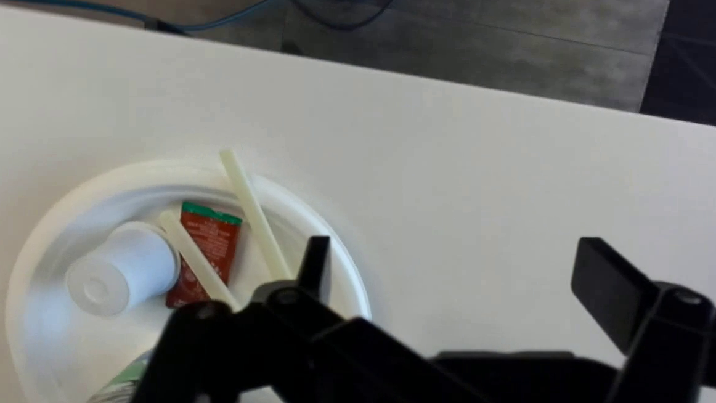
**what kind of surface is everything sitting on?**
a plain white tabletop

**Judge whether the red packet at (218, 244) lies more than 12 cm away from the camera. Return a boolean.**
True

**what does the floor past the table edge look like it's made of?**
greyish tiles or planks

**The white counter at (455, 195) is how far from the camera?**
Approx. 29.4 cm

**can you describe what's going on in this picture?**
a black gripper is reaching in from the bottom, over a white table with a round white plate on the left. on the plate there's a small white cup, a red sauce packet with a green top, two pale sticks and part of something greenish. past the table edge you can see a grey floor with some cables on it.

